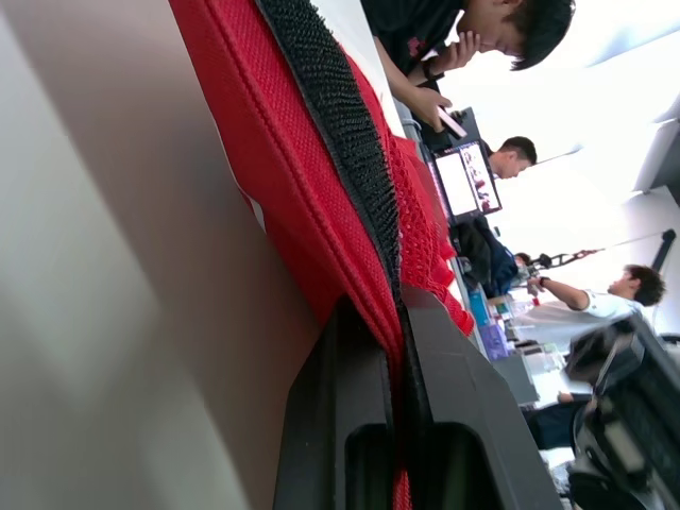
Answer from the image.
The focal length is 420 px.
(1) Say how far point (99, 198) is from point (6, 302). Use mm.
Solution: 27 millimetres
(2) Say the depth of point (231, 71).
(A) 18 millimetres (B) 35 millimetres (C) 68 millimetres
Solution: (C)
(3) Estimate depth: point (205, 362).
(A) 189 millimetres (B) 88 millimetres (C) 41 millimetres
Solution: (B)
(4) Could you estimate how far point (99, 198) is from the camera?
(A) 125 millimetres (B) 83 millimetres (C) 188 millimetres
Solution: (B)
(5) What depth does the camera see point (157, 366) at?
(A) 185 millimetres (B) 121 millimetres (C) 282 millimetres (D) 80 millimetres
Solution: (D)
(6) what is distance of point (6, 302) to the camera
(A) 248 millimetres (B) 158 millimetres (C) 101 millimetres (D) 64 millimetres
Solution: (D)
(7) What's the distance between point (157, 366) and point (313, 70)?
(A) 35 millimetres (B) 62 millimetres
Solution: (B)
